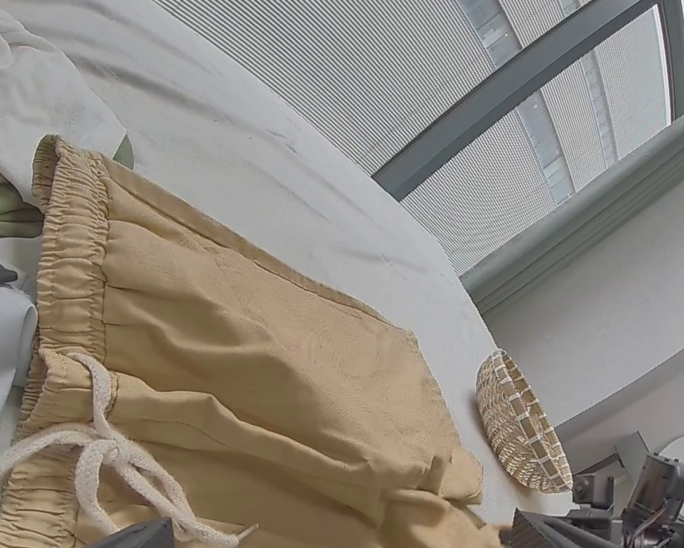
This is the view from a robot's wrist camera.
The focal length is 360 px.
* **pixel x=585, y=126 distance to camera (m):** 1.46
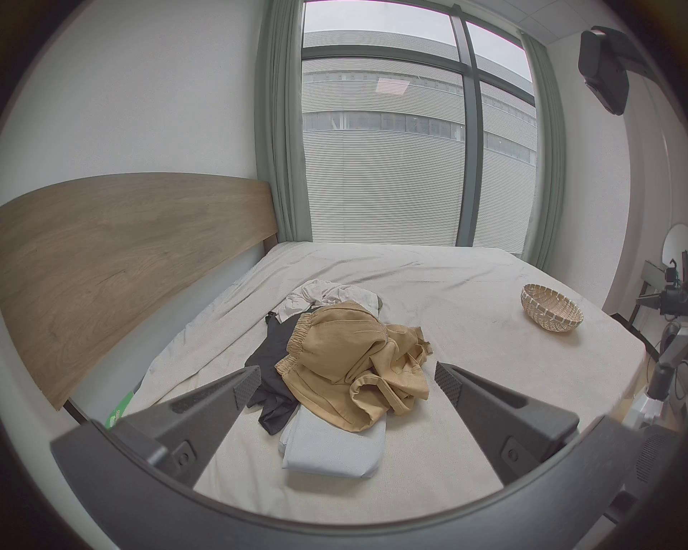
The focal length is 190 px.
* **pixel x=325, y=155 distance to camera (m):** 1.29
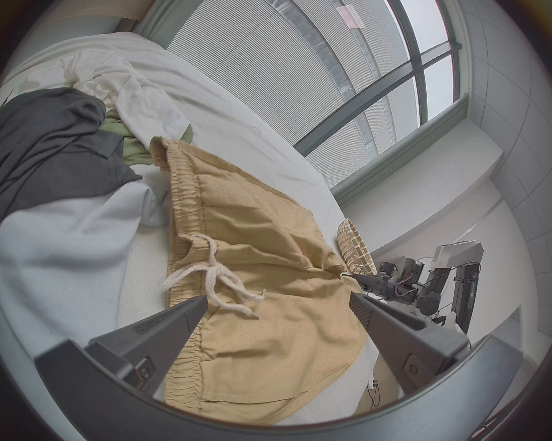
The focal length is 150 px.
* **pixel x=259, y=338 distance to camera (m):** 0.15
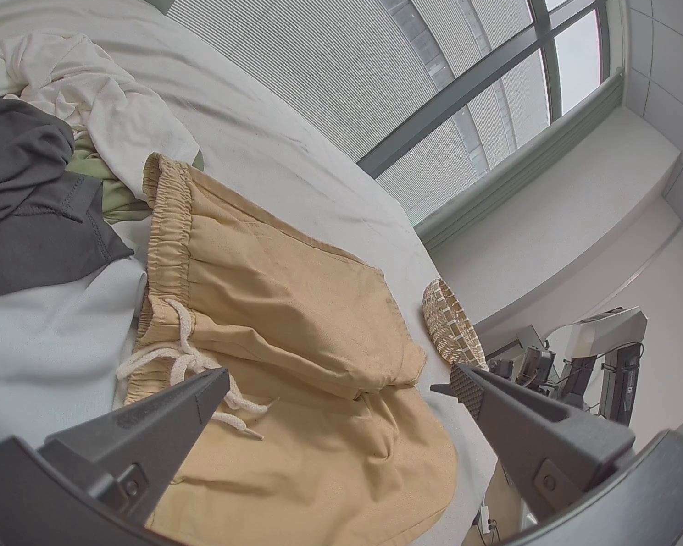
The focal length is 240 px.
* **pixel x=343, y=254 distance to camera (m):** 0.44
